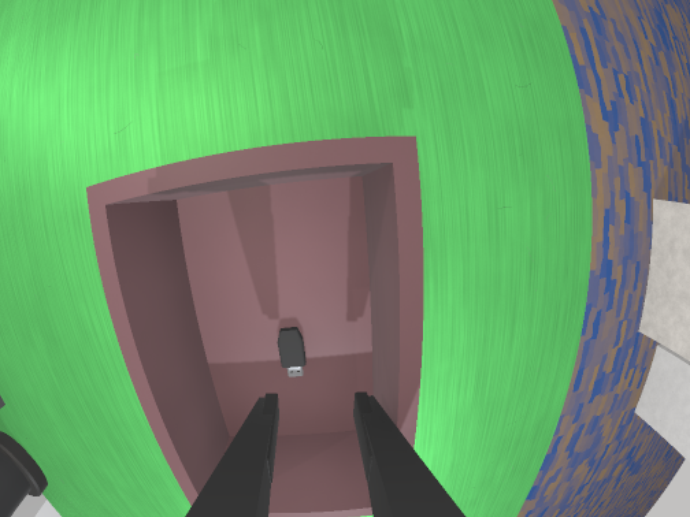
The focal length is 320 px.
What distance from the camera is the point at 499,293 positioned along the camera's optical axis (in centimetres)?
16.8

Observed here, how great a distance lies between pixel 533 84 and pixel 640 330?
167.8 centimetres

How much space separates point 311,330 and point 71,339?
0.164 meters

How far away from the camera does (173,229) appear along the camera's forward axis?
0.436ft

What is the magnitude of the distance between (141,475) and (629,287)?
1.654m

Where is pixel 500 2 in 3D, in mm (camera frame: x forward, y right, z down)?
(134, 99, -159)

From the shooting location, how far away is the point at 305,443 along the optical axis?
0.162 meters

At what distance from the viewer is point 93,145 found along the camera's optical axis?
5.09 inches

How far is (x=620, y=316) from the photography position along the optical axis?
3.369 feet

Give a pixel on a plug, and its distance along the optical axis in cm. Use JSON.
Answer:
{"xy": [292, 350], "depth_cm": 15.2}

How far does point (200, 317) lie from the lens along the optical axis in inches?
5.95

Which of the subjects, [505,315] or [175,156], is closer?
[175,156]

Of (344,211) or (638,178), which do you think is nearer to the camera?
(344,211)

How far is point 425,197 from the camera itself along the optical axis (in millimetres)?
153

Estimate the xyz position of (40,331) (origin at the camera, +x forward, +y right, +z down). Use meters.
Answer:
(0.144, -0.214, 0.047)

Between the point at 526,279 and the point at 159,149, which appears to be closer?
the point at 159,149

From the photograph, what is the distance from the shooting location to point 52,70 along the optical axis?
114mm

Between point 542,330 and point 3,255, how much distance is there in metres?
0.381

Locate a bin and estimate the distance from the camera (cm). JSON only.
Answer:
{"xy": [259, 281], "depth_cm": 15.0}
